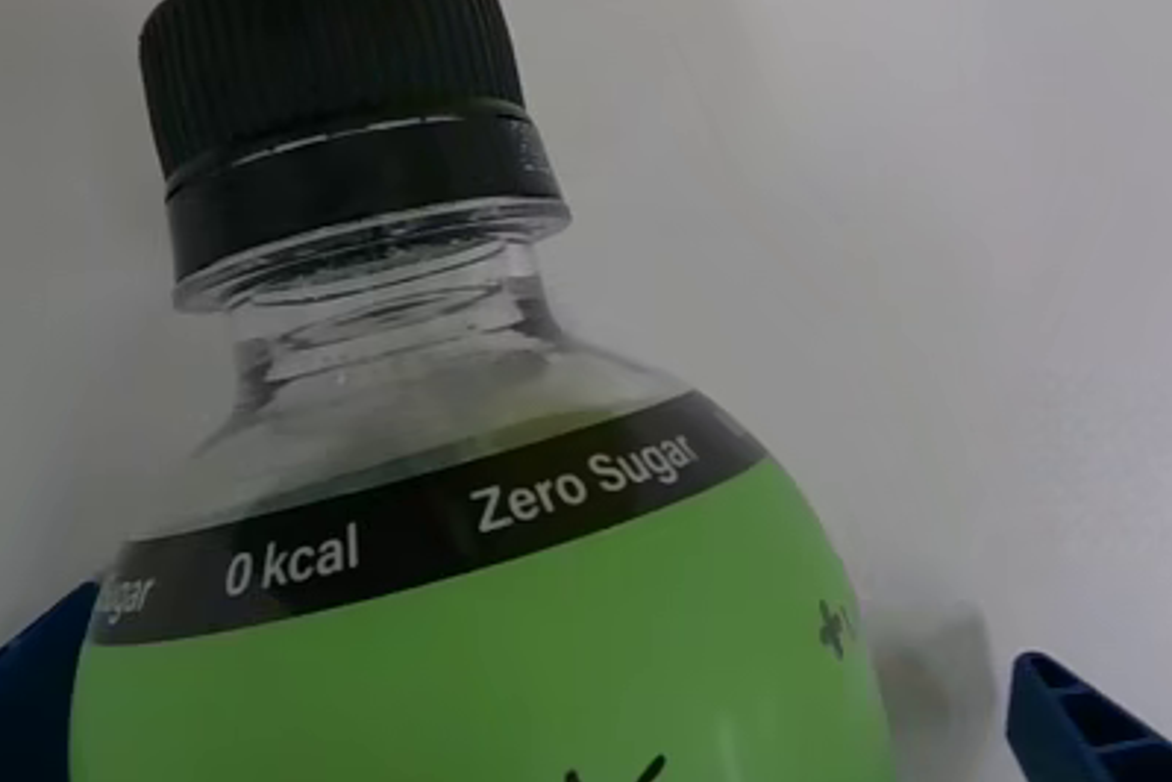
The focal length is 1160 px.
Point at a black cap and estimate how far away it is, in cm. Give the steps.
Position in the image: (262, 101)
Edges: (153, 132), (513, 57)
Span in pixels = sqrt((513 - 153)^2 + (132 - 57)^2) = 368 px
Physical span ≈ 2.9 cm
Distance = focal length * physical span / span in pixels = 1160 * 2.9 / 368 = 9.1 cm
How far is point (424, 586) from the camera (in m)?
0.069
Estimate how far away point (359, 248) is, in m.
0.084
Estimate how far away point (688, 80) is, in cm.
13.9
